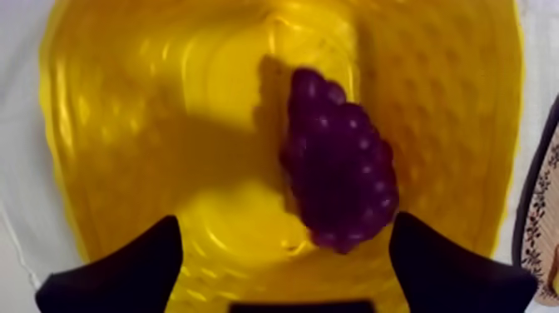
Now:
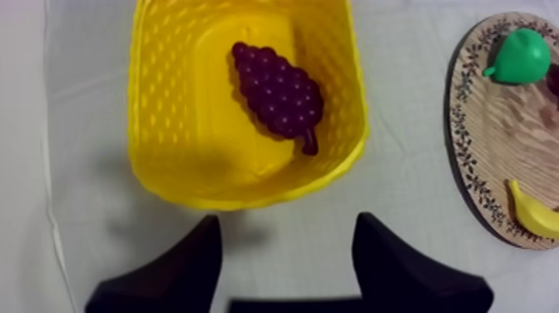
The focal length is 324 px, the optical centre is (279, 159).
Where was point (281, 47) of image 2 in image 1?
[333, 62]
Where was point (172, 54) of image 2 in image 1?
[144, 94]
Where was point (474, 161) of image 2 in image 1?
[538, 233]
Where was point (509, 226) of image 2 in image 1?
[543, 289]
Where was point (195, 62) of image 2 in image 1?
[185, 80]
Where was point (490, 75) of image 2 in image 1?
out of view
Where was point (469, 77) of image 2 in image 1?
out of view
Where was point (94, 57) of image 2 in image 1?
[27, 58]
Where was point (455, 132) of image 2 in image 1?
[532, 204]
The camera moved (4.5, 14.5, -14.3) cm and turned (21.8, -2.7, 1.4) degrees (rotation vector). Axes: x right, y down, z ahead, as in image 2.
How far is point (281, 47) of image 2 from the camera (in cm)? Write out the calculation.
Match in image 1: (333, 62)
Lens distortion: small
Corrected for the turn = (333, 62) rotated by (-21.8, 2.7, -1.4) degrees = (346, 186)
Disparity in y = 186 - 47 = 139 px
Pixels from centre = 186 - 159 = 27 px
Depth = (focal length * move down - pixels from centre * move ahead) / disparity = (324 * 14.5 - 27 * (-14.3)) / 139 = (4698 - (-386.1)) / 139 = 5084.1 / 139 = 36.6 cm
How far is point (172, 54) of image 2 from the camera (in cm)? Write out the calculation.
Match in image 1: (144, 94)
Lens distortion: too large to triangulate
Depth ~ 32.2 cm
